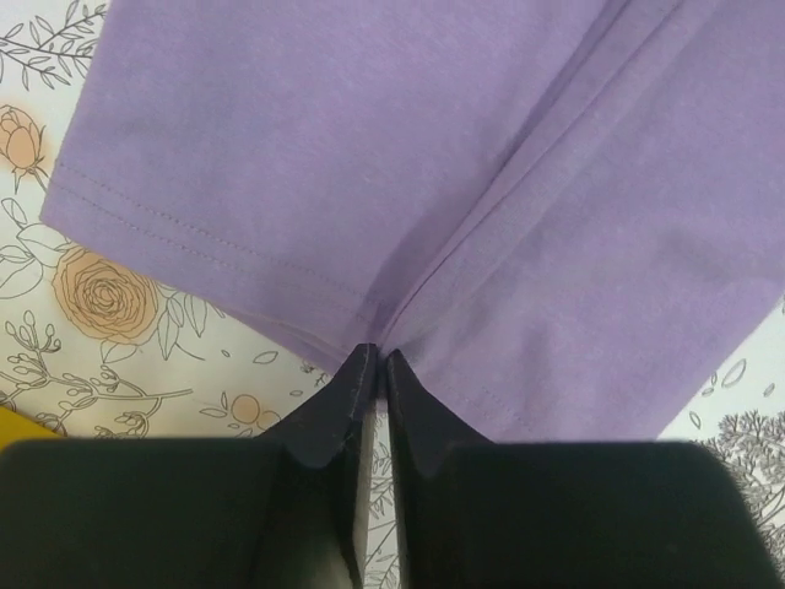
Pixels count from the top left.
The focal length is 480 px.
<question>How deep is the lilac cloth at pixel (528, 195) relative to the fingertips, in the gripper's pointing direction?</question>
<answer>About 34 mm, forward only.</answer>
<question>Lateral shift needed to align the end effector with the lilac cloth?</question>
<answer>Best guess: 45 mm right.</answer>
